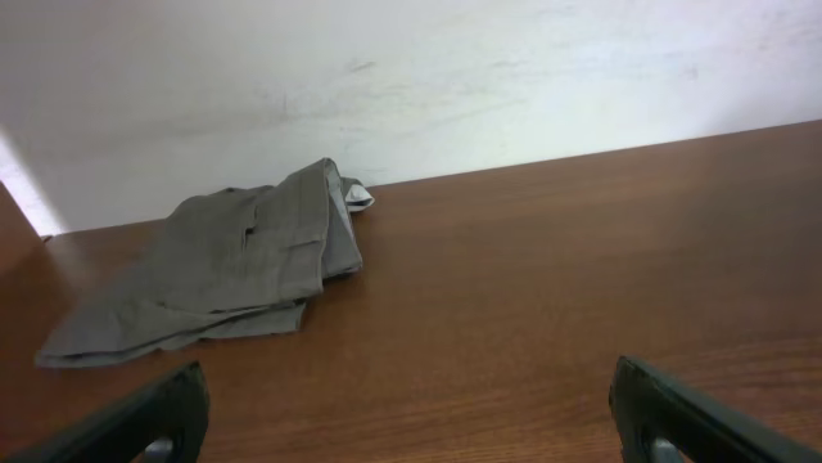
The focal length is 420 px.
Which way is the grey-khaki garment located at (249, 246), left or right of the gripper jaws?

left

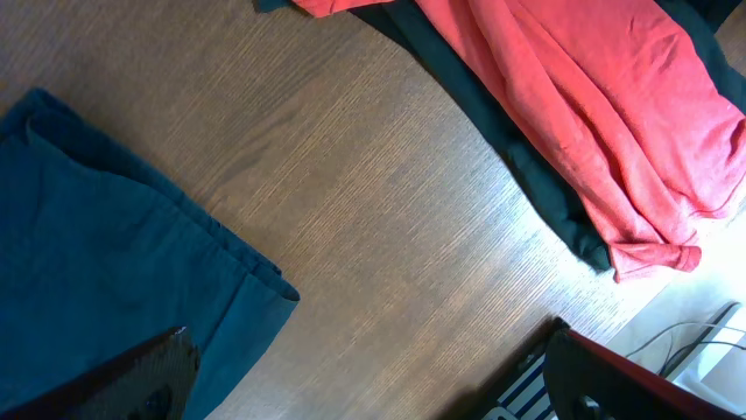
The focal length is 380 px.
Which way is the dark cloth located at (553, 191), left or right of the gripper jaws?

right

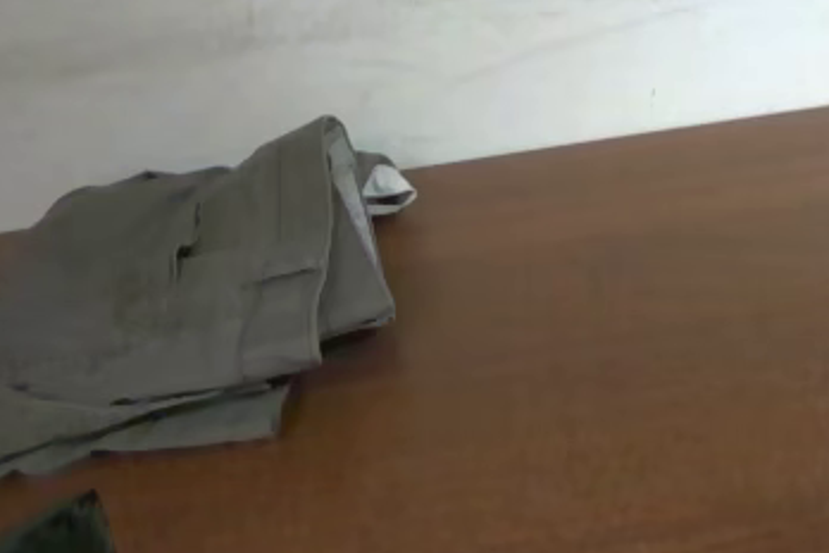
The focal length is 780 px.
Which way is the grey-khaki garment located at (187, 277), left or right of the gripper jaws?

left

